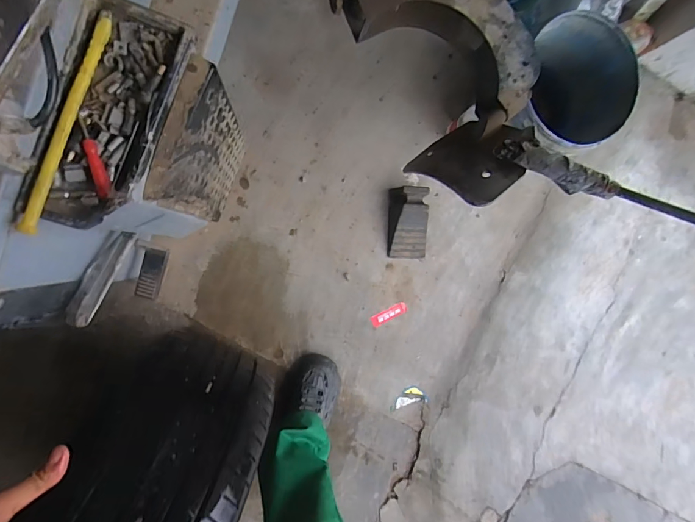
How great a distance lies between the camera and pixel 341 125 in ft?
3.032

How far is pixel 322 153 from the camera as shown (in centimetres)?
92.3

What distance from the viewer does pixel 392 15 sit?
62.9cm

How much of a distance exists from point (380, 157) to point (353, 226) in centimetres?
18.0

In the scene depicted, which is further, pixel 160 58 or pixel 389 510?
pixel 389 510

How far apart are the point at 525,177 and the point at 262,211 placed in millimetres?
654

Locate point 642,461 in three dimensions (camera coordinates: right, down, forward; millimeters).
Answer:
(810, 551, 1067)

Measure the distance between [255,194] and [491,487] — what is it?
0.928 m

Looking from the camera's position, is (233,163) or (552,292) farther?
(552,292)

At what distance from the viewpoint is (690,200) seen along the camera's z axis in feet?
3.468

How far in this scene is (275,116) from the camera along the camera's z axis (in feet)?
2.954

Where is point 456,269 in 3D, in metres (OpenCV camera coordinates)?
(0.278, 0.022, 0.989)

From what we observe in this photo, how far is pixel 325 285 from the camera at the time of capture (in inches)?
36.93

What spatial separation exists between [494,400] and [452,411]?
0.110 m

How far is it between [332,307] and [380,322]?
12.6 cm

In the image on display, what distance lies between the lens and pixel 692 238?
106.4cm

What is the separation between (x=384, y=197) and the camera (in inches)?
37.27

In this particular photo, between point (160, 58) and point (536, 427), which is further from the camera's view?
point (536, 427)

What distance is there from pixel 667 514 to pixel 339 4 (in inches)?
59.78

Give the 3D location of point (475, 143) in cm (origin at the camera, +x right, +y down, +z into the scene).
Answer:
(21.8, -19.9, 66.0)

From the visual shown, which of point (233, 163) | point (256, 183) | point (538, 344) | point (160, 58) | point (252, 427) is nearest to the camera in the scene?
point (160, 58)

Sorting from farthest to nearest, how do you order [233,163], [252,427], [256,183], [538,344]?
[538,344]
[256,183]
[233,163]
[252,427]

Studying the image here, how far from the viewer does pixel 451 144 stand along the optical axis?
687 mm
